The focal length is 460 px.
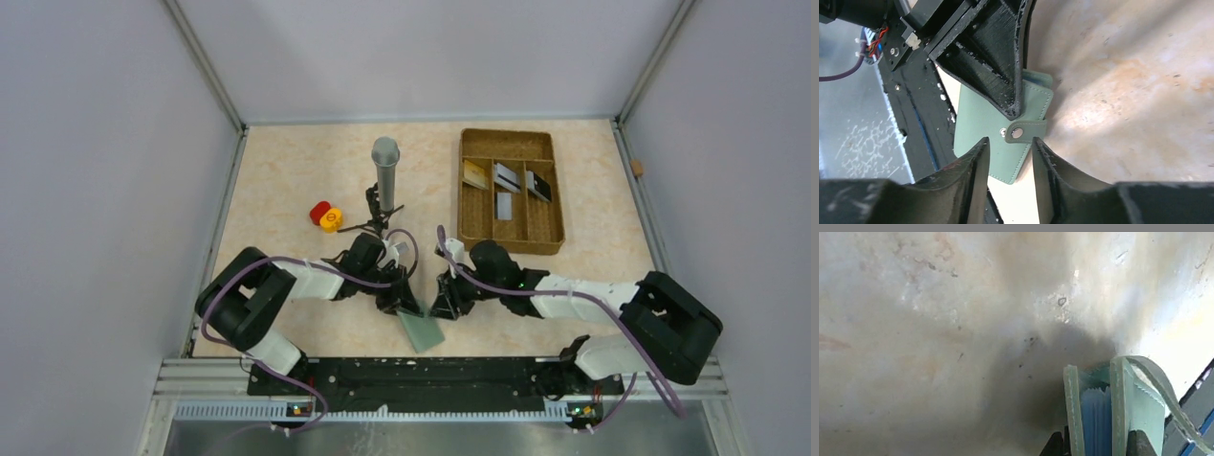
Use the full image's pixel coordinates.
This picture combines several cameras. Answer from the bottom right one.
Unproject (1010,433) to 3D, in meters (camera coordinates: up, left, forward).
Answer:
(-0.026, 0.001, 0.135)

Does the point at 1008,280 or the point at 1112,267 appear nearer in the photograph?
the point at 1008,280

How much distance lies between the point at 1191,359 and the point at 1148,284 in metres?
0.091

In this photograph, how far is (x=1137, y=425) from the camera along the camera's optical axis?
133 mm

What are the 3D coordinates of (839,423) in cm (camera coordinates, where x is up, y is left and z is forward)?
(-1.5, 3.2, 9.1)

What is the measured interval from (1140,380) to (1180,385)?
111 millimetres

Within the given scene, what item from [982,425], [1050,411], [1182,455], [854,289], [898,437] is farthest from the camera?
[1182,455]

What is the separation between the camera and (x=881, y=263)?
0.271 ft

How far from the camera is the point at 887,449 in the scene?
102 mm

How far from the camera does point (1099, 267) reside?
131 millimetres

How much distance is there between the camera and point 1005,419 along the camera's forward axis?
130 millimetres

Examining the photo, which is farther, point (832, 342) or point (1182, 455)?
point (1182, 455)

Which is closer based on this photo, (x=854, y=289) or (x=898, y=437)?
(x=854, y=289)

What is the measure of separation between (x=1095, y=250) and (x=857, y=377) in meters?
0.069

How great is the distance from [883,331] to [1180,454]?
0.255 meters

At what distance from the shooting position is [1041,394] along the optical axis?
0.137 m

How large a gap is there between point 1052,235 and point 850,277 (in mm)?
49

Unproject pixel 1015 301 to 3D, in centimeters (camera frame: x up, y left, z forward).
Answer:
(1.0, 0.0, 11.1)

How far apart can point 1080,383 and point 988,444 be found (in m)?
0.032

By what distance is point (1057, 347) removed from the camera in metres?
0.133

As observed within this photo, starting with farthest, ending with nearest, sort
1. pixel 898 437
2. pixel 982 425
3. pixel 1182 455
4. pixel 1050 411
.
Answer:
pixel 1182 455 > pixel 1050 411 > pixel 982 425 > pixel 898 437

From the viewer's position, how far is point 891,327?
0.294 ft

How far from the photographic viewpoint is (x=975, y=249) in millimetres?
96
